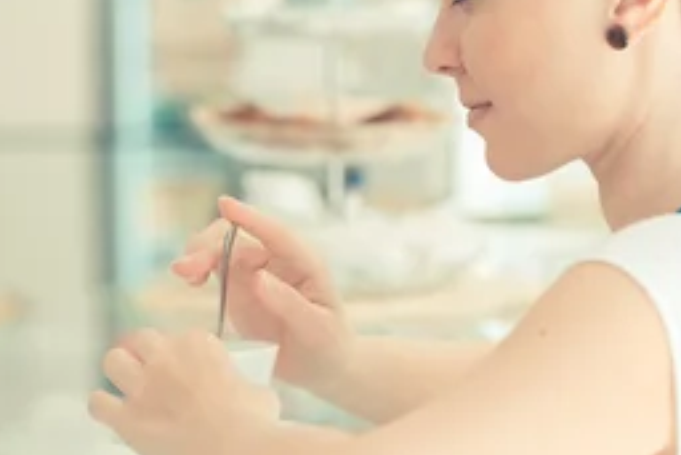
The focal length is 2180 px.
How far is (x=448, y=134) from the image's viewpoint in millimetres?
2339

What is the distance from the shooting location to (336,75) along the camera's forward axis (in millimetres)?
2227

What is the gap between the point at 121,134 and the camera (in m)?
5.97

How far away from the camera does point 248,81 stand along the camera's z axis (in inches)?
91.0

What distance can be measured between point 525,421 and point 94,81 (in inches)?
203

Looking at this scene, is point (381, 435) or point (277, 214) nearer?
point (381, 435)

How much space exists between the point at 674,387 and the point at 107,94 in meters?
5.08

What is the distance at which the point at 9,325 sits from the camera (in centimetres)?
215

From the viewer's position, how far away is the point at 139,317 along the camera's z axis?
2141 millimetres

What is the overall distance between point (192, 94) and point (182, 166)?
0.23 m

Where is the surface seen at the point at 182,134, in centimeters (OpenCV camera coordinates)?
(-43, -25, 591)

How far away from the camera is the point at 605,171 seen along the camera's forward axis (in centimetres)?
115

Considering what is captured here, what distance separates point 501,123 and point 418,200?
1.30m

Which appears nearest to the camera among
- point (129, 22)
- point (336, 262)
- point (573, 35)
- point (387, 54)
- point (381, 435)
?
point (381, 435)

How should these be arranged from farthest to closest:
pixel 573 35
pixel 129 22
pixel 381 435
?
pixel 129 22 > pixel 573 35 > pixel 381 435

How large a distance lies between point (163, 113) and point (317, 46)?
12.0 feet

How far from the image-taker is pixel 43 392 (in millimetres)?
1724

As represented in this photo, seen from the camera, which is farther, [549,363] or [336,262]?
[336,262]

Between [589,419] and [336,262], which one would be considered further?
[336,262]

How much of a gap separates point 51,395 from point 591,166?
0.67 m

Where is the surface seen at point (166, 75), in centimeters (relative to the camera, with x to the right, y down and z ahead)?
(-47, -41, 585)

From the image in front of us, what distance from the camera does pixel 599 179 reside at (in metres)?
1.16

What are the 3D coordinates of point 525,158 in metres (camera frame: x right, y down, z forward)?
(0.10, -0.04, 1.13)
